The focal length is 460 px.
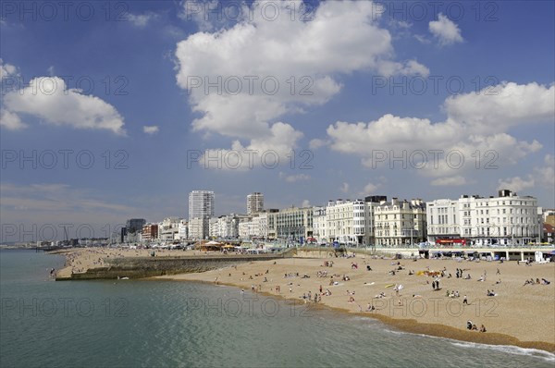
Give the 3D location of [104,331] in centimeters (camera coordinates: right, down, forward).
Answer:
(-1499, 1276, 3972)

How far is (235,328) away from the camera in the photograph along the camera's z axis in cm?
3903

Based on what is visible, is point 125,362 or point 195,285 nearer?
point 125,362

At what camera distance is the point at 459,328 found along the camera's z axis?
112 ft

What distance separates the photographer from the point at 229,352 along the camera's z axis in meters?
31.9

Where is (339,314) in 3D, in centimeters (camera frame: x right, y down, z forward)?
(581, 1218, 4275)

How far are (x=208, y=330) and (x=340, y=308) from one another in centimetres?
1390

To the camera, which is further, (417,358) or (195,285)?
(195,285)

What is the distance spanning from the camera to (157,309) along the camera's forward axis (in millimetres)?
49969

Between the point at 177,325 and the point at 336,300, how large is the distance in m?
17.3

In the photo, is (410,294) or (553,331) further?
(410,294)

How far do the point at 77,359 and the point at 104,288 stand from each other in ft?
129

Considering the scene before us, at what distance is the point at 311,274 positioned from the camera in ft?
234

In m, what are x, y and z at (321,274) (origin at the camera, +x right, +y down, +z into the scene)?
(6.49, 13.32, 67.88)

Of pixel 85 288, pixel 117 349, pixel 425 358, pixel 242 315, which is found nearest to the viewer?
pixel 425 358

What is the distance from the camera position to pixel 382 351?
3045 centimetres

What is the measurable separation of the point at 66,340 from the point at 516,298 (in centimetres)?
3818

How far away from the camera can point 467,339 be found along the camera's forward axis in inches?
1266

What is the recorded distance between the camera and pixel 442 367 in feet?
88.5

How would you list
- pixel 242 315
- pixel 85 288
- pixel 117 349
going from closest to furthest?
pixel 117 349
pixel 242 315
pixel 85 288

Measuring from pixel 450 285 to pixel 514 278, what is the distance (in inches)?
311

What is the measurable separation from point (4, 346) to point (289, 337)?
21.6 m

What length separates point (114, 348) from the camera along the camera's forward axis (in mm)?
34125
